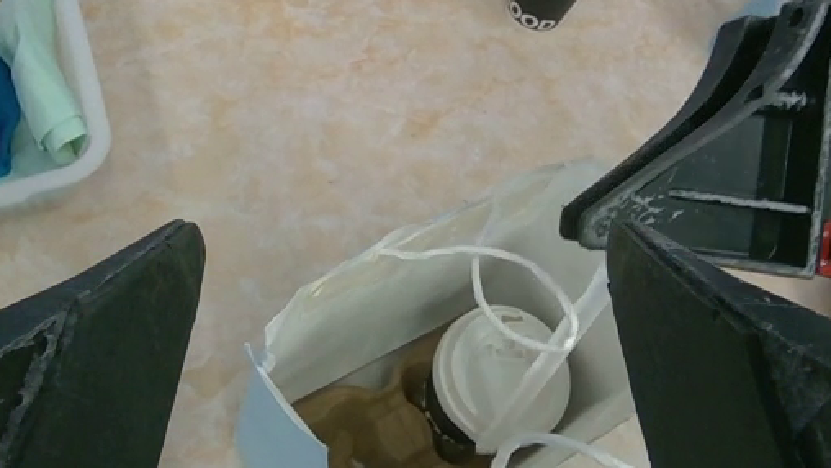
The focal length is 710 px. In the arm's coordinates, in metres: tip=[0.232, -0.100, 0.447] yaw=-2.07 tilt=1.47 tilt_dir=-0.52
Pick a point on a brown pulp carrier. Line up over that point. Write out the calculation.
Brown pulp carrier: at (352, 450)
Where the gripper would land: (302, 430)
Offset right in the image ≈ 0.063 m
Offset up in the image ≈ 0.041 m (measured parallel to the ground, though from here the point appears below the landing spot)
Image right, in the arm's axes = (cos(yaw), sin(yaw)) = (cos(-2.07), sin(-2.07)) = (-0.479, -0.878)
Image up, in the arm's axes = (-sin(yaw), cos(yaw)) = (0.878, -0.479)
Move = offset right × image right + offset up × image up = 0.063 × (-0.479, -0.878) + 0.041 × (0.878, -0.479) = (0.006, -0.075) m
Goal = tip + move = (0.232, -0.100) + (0.006, -0.075) = (0.238, -0.175) m
Distance to move = √(0.006² + (-0.075)²) = 0.075 m
Lined up before moving (within 0.02 m)? 0.075 ≥ 0.02, so no
